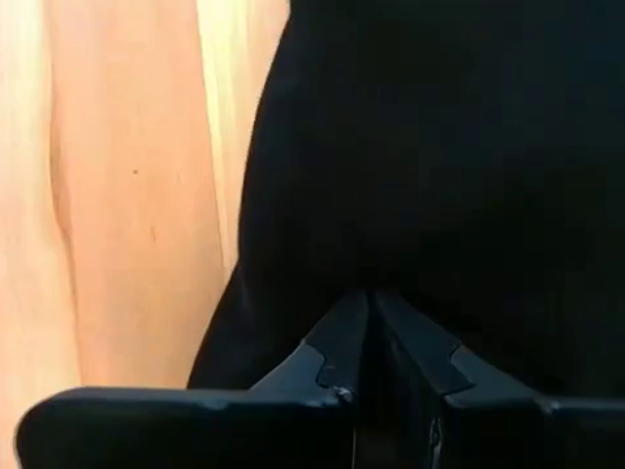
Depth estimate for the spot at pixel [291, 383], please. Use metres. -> roughly 0.061 m
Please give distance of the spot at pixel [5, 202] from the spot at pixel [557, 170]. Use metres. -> roughly 0.151 m
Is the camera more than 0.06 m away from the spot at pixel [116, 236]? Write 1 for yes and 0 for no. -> 1
